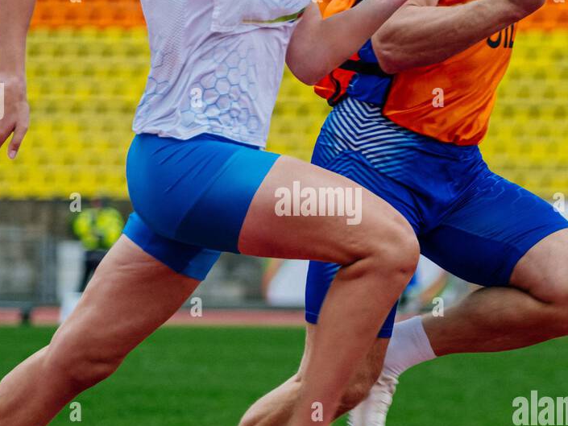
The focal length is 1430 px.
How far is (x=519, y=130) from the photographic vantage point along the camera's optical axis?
23.7m

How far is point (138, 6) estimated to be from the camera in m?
23.9

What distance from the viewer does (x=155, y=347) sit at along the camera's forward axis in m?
16.1

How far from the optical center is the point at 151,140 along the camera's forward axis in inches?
157

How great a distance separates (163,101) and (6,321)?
16840 mm

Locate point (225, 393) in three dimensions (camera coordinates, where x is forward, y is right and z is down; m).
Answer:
(11.58, -0.48, 1.47)

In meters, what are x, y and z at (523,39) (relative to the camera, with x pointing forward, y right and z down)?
(24.49, 4.11, -2.99)

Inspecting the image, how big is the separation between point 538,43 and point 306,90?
4.13 m

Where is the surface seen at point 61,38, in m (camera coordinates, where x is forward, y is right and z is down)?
(24.27, -3.76, -2.95)

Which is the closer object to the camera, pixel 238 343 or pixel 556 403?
pixel 556 403

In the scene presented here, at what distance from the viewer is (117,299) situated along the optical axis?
4.16 metres

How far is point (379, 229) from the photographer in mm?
3792

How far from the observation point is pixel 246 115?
158 inches

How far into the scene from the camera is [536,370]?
13.7m

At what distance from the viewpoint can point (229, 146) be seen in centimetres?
391

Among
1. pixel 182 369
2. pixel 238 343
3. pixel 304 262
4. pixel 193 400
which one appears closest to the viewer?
pixel 193 400

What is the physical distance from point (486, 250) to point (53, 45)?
66.6 feet

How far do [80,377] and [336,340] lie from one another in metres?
0.82

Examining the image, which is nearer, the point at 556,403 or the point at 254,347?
the point at 556,403

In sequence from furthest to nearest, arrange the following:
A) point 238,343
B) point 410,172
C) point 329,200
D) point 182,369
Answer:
point 238,343 > point 182,369 > point 410,172 > point 329,200

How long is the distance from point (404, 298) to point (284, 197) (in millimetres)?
17976

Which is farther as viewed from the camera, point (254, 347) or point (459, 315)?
point (254, 347)

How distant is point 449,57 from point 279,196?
3.01ft
